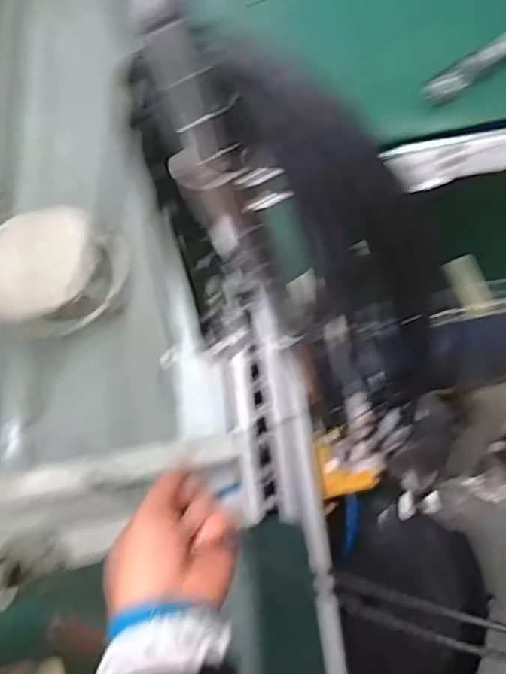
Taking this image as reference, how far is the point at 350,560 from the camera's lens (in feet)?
2.623

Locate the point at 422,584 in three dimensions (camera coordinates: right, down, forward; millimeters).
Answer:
(233, 316, 843)

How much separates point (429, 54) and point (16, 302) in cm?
127.0

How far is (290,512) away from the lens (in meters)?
0.784

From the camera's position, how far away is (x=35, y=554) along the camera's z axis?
0.885 meters

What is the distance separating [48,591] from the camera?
30.03 inches

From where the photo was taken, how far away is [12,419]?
1486 millimetres

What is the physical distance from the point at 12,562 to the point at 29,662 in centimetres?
18.2

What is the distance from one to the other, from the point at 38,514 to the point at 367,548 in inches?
34.70

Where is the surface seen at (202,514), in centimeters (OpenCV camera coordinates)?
(-3.0, 12.7, 50.8)

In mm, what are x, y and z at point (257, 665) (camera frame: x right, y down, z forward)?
(18, 326, 706)

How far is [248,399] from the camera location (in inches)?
32.39

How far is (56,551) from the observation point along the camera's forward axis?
0.912m

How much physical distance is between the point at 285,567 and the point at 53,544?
13.44 inches

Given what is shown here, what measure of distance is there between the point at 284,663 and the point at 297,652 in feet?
0.056

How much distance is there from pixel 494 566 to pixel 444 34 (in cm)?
109.6

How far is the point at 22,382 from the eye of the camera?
1500mm

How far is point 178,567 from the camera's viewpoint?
465 millimetres
